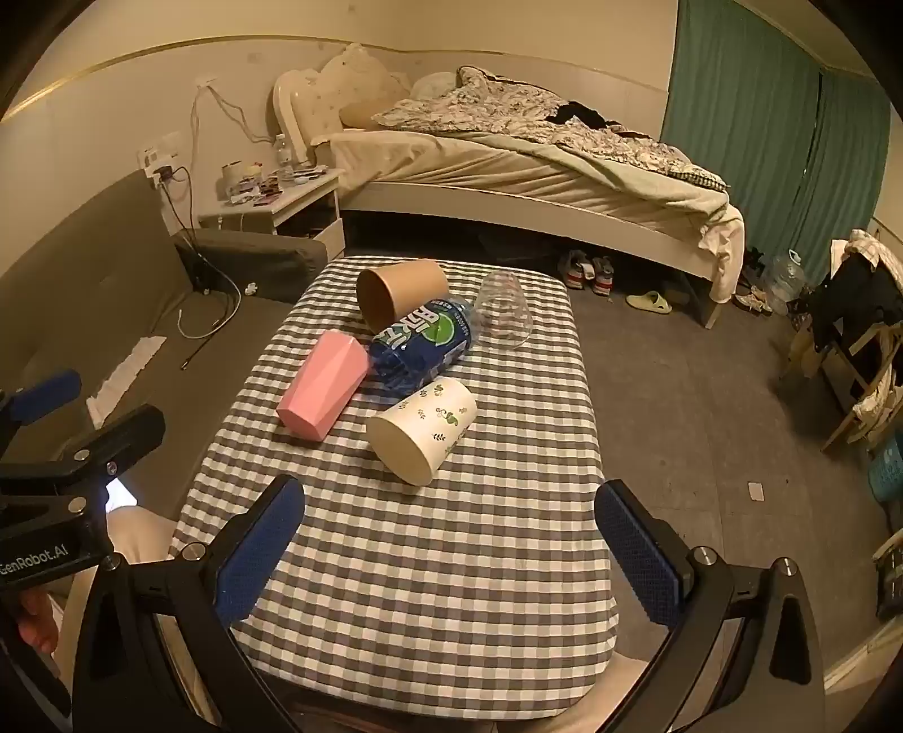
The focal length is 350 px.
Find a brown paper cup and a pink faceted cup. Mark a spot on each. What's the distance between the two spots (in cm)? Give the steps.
Brown paper cup: pixel (398, 292), depth ≈ 36.6 cm
Pink faceted cup: pixel (325, 392), depth ≈ 29.9 cm
Gap across the image ≈ 11.9 cm
Depth gap = 36.6 − 29.9 = 6.7 cm
Distance = √(gap across the image² + depth gap²) = √(11.9² + 6.7²) = 13.7 cm
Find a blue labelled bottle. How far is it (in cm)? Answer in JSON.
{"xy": [426, 347], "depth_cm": 33.3}
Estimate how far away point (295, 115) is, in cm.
108.7
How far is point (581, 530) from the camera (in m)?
0.266
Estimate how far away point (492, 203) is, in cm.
126.1
